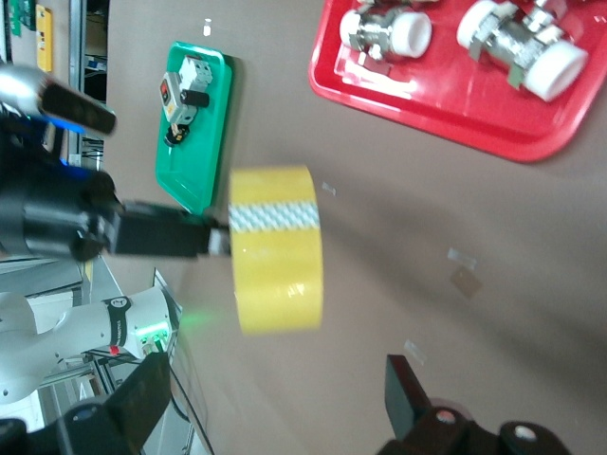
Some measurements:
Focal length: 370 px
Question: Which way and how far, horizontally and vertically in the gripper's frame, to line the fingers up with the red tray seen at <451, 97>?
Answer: 16.6 cm right / 17.2 cm up

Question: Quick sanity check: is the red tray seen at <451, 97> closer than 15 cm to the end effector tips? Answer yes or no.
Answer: no

